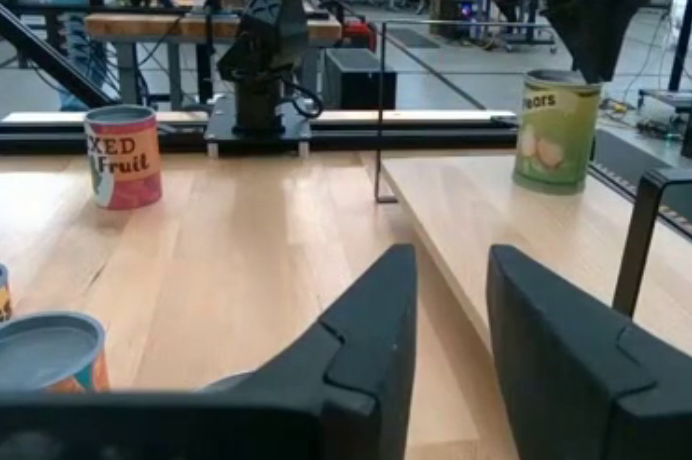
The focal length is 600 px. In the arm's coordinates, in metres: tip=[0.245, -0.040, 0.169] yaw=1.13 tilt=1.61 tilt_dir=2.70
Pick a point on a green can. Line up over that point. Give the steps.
Green can: at (560, 101)
Where the gripper would land: below the image
Gap right in the image ~ 0.134 m
Gap up in the image ~ 0.417 m
Image right, in the arm's axes = (cos(yaw), sin(yaw)) = (cos(1.13), sin(1.13)) = (0.427, 0.904)
Image up, in the arm's axes = (-sin(yaw), cos(yaw)) = (-0.904, 0.427)
Move = gap right * image right + gap up * image up = 0.134 * (0.427, 0.904) + 0.417 * (-0.904, 0.427) = (-0.320, 0.299) m
Goal = tip + move = (0.245, -0.040) + (-0.320, 0.299) = (-0.075, 0.259) m
Distance to move = sqrt((-0.320)**2 + 0.299**2) = 0.438 m
Lined up before the move (within 0.02 m)? 0.438 >= 0.02, so no
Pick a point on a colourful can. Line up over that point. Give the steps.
Colourful can: at (38, 354)
Where the gripper would land: below the image
Gap right in the image ~ -0.177 m
Gap up in the image ~ 0.148 m
Image right, in the arm's axes = (cos(yaw), sin(yaw)) = (cos(1.13), sin(1.13)) = (0.427, 0.904)
Image up, in the arm's axes = (-sin(yaw), cos(yaw)) = (-0.904, 0.427)
Move = gap right * image right + gap up * image up = -0.177 * (0.427, 0.904) + 0.148 * (-0.904, 0.427) = (-0.209, -0.097) m
Goal = tip + move = (0.245, -0.040) + (-0.209, -0.097) = (0.036, -0.137) m
Distance to move = sqrt((-0.209)**2 + (-0.097)**2) = 0.230 m
Lined up before the move (within 0.02 m)? 0.230 >= 0.02, so no
